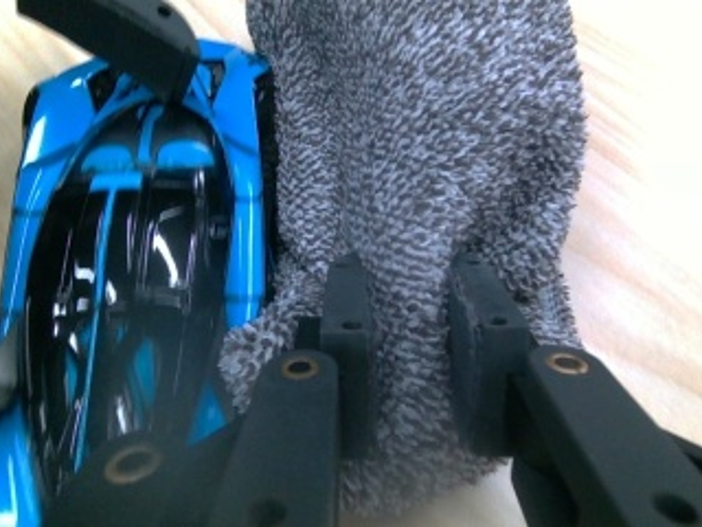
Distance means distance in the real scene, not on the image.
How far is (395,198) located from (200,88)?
0.256 ft

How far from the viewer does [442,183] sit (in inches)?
3.06

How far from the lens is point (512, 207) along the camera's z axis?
8.3 cm

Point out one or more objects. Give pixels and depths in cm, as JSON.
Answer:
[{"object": "car", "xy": [128, 297], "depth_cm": 9.8}]

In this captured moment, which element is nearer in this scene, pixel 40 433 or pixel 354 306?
pixel 354 306

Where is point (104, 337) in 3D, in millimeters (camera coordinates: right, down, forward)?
(-49, 15, 96)

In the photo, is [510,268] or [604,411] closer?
[604,411]

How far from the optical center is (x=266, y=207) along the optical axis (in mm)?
107

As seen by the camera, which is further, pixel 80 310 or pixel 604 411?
pixel 80 310

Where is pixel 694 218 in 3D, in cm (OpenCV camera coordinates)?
(9.7, -1.3, 13.1)

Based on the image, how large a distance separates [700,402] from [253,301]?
0.111 meters

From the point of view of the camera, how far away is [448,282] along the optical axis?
79mm

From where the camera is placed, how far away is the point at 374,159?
3.29 inches

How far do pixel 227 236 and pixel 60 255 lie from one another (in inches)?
1.36

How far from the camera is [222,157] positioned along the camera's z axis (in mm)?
119

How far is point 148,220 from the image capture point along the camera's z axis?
10.3 centimetres

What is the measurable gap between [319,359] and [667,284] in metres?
0.107

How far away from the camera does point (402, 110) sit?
8.0 centimetres
